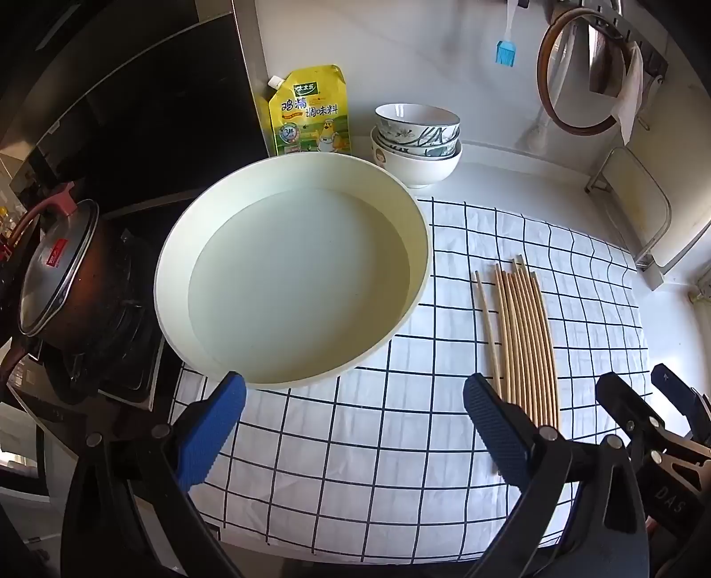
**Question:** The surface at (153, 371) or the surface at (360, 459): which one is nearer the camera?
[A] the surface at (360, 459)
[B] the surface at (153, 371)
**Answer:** A

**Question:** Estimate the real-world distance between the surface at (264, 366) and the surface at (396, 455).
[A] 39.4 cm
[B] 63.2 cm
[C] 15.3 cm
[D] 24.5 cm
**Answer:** C

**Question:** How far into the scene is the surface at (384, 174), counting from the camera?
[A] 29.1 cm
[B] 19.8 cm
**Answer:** A

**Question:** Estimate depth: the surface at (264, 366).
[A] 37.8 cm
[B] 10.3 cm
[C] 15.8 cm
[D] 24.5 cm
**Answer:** D

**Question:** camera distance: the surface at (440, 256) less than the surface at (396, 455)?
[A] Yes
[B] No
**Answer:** B

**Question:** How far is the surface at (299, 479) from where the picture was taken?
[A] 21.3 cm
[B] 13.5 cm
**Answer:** A

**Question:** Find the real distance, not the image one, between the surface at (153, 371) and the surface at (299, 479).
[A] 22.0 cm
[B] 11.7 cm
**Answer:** A

